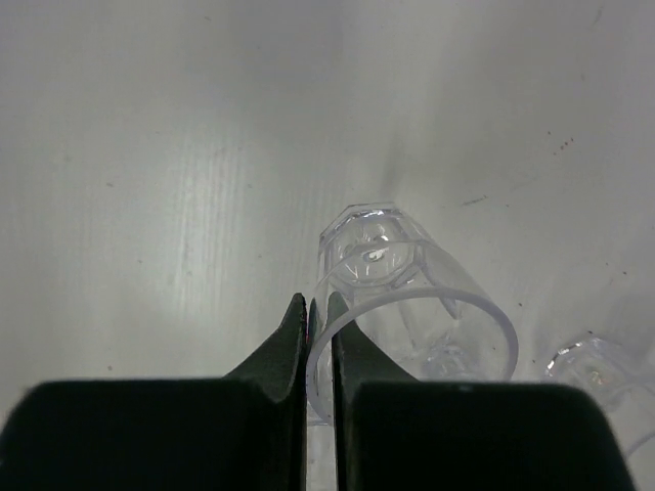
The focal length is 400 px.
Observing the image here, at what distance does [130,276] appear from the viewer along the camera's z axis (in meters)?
0.273

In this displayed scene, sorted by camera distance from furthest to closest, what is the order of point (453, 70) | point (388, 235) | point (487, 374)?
point (487, 374), point (388, 235), point (453, 70)

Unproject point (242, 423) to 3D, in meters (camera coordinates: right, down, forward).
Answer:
(-0.007, 0.015, 0.034)

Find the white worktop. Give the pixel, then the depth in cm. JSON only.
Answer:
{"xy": [154, 153], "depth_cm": 24.9}

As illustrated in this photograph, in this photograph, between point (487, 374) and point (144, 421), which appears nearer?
point (144, 421)

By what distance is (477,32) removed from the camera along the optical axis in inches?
8.81

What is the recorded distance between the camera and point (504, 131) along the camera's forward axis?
0.785ft

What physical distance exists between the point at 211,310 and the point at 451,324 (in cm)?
16.7

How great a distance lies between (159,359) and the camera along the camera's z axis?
292 mm

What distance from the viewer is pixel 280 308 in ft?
0.910

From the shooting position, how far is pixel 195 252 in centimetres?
26.7

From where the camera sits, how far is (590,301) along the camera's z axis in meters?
0.270

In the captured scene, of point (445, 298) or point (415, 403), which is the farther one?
point (445, 298)

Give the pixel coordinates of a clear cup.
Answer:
(409,276)

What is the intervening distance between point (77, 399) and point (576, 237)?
0.951 ft

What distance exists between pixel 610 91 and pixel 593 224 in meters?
0.080

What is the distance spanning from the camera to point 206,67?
0.764 ft

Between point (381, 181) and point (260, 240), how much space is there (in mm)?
87

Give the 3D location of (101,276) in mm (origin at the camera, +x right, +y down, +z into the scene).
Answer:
(-154, 21, 274)
